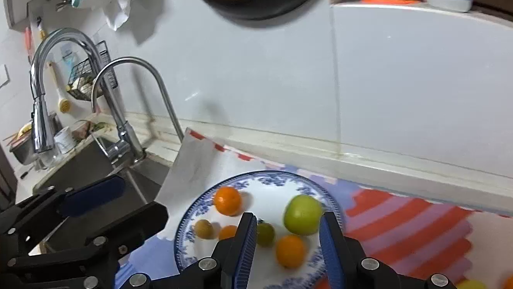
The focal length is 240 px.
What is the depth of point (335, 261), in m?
0.079
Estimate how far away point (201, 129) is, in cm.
46.0
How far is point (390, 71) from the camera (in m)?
0.237
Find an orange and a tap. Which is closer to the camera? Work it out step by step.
Orange: pixel (227, 198), depth: about 30.8 cm
Tap: pixel (128, 142), depth: about 49.4 cm
Compare the depths: 30.8 < 49.4
Answer: orange
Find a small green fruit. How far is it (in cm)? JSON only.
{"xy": [302, 212], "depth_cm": 26.2}
